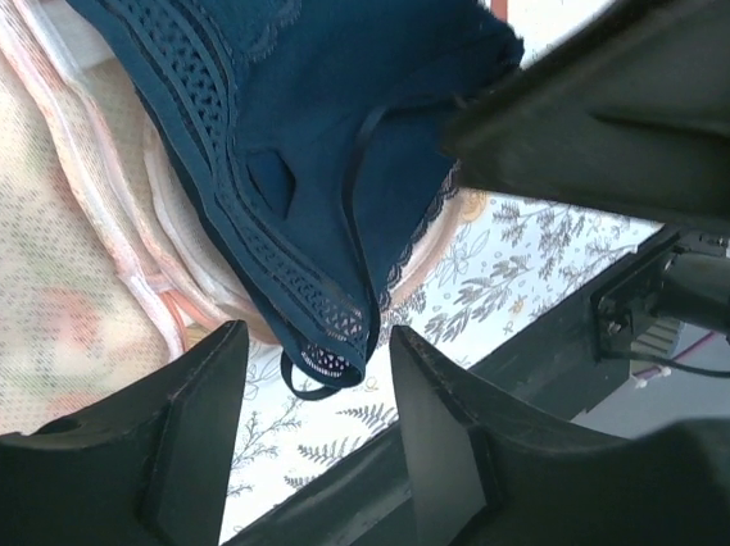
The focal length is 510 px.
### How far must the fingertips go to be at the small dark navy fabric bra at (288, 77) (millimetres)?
My estimate: 101 mm.

